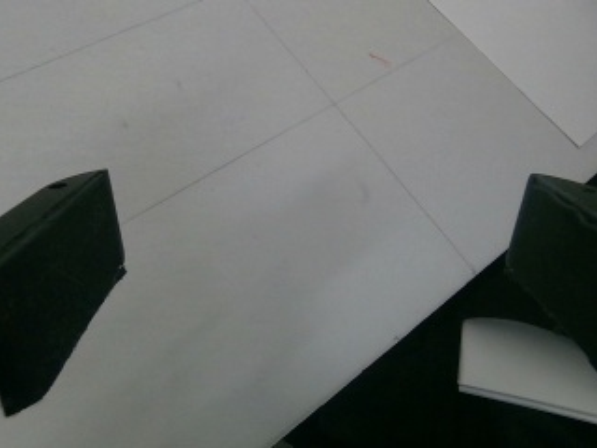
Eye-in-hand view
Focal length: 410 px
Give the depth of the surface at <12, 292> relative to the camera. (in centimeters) Somewhere near 5.9 centimeters.
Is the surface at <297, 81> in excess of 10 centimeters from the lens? yep
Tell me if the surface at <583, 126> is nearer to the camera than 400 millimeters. yep
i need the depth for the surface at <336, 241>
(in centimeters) About 18.2 centimeters.
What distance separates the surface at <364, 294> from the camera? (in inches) About 6.9 inches.
